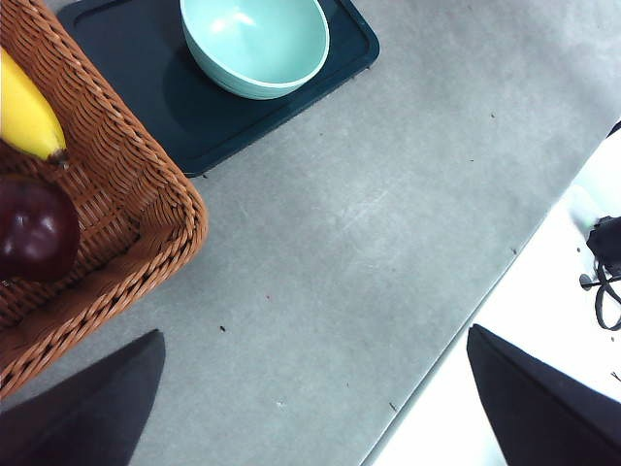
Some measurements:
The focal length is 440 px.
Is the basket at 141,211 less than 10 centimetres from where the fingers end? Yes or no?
no
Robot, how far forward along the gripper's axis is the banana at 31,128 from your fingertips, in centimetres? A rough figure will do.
17
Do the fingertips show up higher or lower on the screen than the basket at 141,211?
lower
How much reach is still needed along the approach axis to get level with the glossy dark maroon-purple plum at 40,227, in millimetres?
125
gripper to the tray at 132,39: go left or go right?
left
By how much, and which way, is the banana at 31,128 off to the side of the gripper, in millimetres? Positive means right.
-178
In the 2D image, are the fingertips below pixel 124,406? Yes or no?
no
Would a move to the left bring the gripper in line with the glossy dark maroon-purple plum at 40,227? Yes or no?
yes
